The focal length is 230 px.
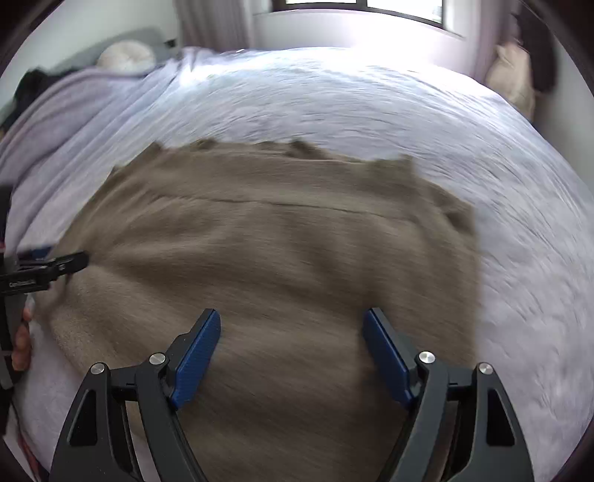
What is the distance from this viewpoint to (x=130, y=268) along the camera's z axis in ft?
0.494

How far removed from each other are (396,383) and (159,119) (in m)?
0.626

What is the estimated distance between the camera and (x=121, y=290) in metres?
0.139

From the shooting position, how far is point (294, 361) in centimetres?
10.6

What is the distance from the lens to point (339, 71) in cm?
47.4

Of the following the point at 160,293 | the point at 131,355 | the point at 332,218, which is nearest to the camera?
the point at 131,355

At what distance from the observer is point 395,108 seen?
0.961 ft

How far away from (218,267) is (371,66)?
30.79 inches

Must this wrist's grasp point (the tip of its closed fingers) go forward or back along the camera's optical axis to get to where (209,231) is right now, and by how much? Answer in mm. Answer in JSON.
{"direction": "forward", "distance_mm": 38}

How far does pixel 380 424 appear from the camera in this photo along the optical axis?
3.39 inches

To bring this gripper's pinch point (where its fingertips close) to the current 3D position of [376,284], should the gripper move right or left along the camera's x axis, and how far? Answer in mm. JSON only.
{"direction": "right", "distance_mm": 48}

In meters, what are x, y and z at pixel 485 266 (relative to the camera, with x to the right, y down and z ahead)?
(0.153, 0.010, 0.133)

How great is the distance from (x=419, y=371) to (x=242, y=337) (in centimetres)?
8.8

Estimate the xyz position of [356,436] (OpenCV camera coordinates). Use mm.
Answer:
(33, 93, 84)

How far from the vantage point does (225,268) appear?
14.2cm

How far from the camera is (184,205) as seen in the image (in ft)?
0.647

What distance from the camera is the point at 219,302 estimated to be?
0.130 meters

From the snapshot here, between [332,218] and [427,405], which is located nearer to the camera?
[427,405]

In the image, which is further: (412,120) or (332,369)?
(412,120)

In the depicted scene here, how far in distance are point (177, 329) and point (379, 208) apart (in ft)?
0.547

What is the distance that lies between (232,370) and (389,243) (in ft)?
0.404

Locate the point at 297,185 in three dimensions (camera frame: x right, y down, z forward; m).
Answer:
(0.005, -0.061, 0.199)

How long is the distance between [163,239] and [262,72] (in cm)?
65.6

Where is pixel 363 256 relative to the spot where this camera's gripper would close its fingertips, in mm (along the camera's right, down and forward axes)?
(43, -35, 7)

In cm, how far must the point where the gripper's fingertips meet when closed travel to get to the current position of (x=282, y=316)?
0.9

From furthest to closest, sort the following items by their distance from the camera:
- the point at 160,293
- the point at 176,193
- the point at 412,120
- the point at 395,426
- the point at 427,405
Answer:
the point at 412,120
the point at 176,193
the point at 160,293
the point at 395,426
the point at 427,405

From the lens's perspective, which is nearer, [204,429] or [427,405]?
[427,405]
